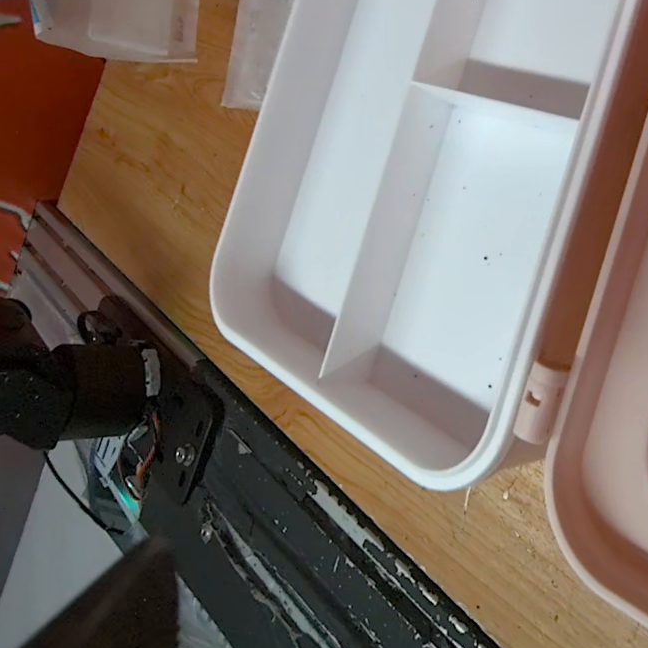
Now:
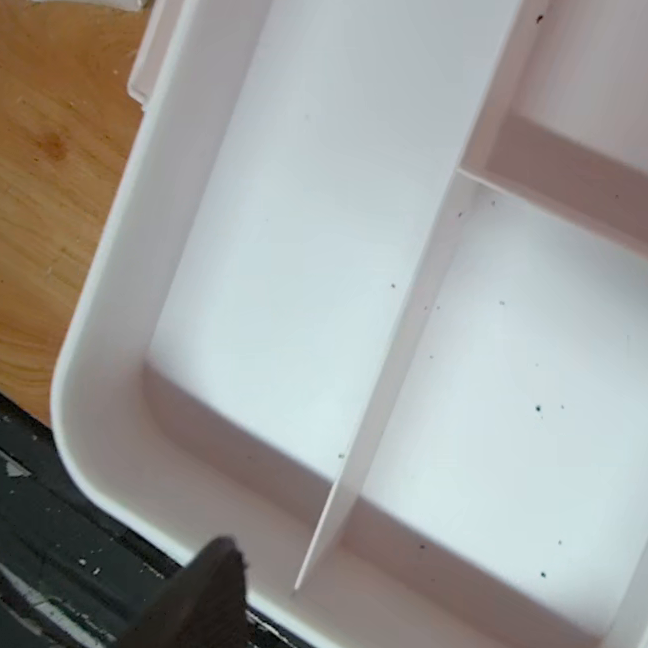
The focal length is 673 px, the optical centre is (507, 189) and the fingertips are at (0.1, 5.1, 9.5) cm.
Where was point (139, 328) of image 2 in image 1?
[268, 249]
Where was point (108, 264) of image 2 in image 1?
[239, 206]
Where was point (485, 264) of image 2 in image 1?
[455, 162]
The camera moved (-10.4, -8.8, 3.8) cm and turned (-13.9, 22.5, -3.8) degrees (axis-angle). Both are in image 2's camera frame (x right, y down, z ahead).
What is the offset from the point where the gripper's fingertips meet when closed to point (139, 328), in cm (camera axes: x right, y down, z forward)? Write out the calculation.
Match in image 1: (268, 249)
Lens distortion: small
With the camera's turn undone = (268, 249) rotated by (13.9, -22.5, 3.8) degrees = (-106, 45)
Parallax in y = 45 − 328 = -283 px
Pixels from centre = 45 − 189 = -144 px
Depth = (focal length × move down − pixels from centre × move ahead) / parallax = (673 × (-8.8) − (-144) × 3.8) / (-283) = (-5922.4 − (-547.2)) / (-283) = -5375.2 / (-283) = 19.0 cm
Right of the camera ≈ -10.4 cm
Down from the camera ≈ 3.7 cm
Offset = (right, down, depth) − fingertips = (-10.4, 3.7, 19.0) − (0.1, 5.1, 9.5) = (-10.5, -1.4, 9.5) cm
Between the fingers? no
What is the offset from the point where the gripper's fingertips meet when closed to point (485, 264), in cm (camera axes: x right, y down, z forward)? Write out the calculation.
Match in image 1: (455, 162)
Lens distortion: small
With the camera's turn undone = (455, 162) rotated by (13.9, -22.5, 3.8) degrees = (163, -36)
Parallax in x = 163 − 485 = -322 px
Pixels from centre = 163 − 507 = -344 px
Depth = (focal length × move right − pixels from centre × move ahead) / parallax = (673 × (-10.4) − (-344) × 3.8) / (-322) = (-6999.2 − (-1307.2)) / (-322) = -5692 / (-322) = 17.7 cm
Right of the camera ≈ -0.6 cm
Down from the camera ≈ 1.8 cm
Offset = (right, down, depth) − fingertips = (-0.6, 1.8, 17.7) − (0.1, 5.1, 9.5) = (-0.7, -3.3, 8.2) cm
Between the fingers? no
